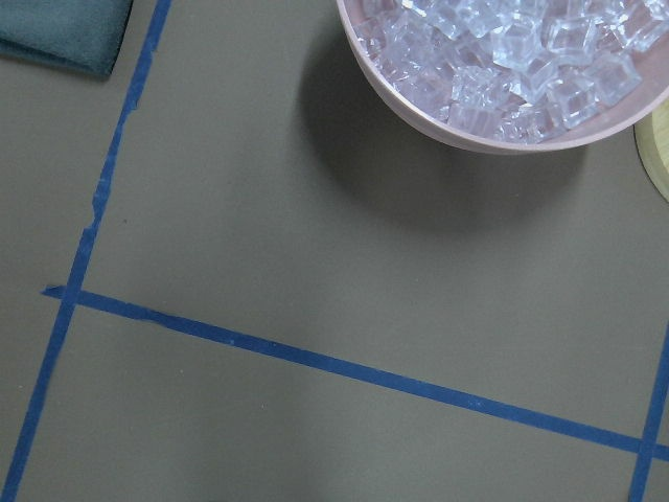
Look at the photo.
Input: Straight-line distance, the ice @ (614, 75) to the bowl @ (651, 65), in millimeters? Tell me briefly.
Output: From the ice @ (614, 75) to the bowl @ (651, 65) it is 19 millimeters.
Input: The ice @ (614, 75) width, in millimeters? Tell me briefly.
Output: The physical width of the ice @ (614, 75) comes out to 25 millimeters.
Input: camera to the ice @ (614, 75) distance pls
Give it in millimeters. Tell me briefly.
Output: From the viewpoint of this photo, the ice @ (614, 75) is 280 millimeters away.
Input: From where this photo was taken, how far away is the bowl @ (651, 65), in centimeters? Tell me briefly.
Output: Along the camera's viewing axis, the bowl @ (651, 65) is 27.3 centimeters out.
